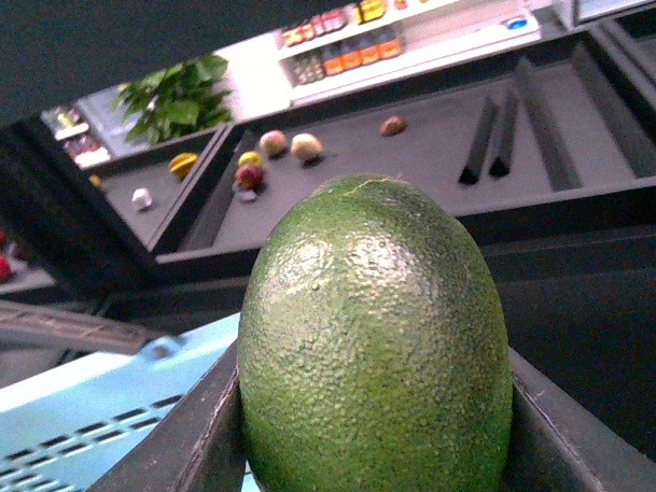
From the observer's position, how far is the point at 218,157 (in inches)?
56.11

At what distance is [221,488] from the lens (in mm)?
71

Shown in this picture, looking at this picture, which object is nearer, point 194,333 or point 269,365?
point 269,365

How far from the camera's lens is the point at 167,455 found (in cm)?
6.2

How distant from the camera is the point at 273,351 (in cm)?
7.0

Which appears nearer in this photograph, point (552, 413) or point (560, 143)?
point (552, 413)

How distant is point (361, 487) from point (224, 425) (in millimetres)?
24

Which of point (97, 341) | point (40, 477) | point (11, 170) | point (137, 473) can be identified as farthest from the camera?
point (11, 170)

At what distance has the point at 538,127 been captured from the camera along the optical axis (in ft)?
3.28

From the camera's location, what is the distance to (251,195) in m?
1.25

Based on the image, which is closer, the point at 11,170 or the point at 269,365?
the point at 269,365

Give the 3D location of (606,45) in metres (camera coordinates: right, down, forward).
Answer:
(0.687, -0.494, 1.045)

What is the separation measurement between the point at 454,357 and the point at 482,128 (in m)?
1.10

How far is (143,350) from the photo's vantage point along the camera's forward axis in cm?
23.0

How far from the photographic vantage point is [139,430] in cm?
27.2

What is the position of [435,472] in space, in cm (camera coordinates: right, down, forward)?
(1.6, 3.4, 6.4)

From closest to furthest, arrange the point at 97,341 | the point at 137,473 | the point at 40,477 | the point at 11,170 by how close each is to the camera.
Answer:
the point at 137,473 < the point at 97,341 < the point at 40,477 < the point at 11,170

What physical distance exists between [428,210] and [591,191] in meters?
0.77

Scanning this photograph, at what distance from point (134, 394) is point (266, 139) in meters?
1.23

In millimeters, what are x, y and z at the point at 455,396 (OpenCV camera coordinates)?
(19, 23, 65)

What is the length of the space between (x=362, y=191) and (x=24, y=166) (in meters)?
0.93

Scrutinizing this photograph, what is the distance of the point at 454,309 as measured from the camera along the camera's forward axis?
69 millimetres
